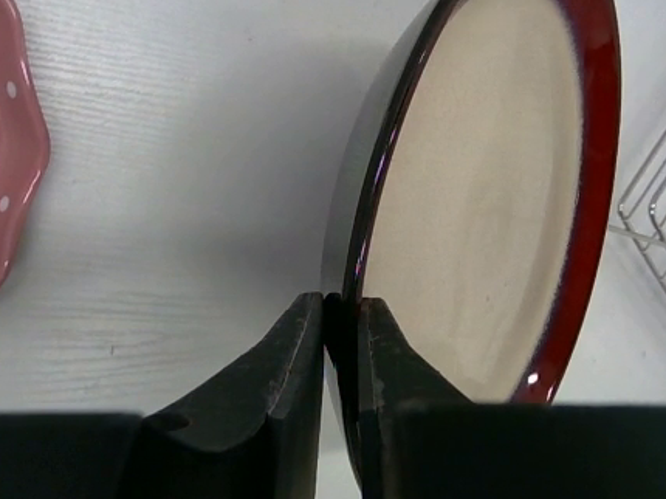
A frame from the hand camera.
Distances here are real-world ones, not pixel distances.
### What distance separates pixel 593,225 from pixel 660,47?
8.0 inches

### With pixel 367,344 as zero, what's the depth of pixel 408,307?
3.4 inches

### Who's farther from the camera here, pixel 485,134 or pixel 593,225?
Pixel 593,225

### What's the camera's distance to pixel 660,47?
15.6 inches

### How much distance separates the camera from pixel 296,123?
11.2 inches

### Work out how far pixel 92,98 is from the camera's viewpoint.
9.7 inches

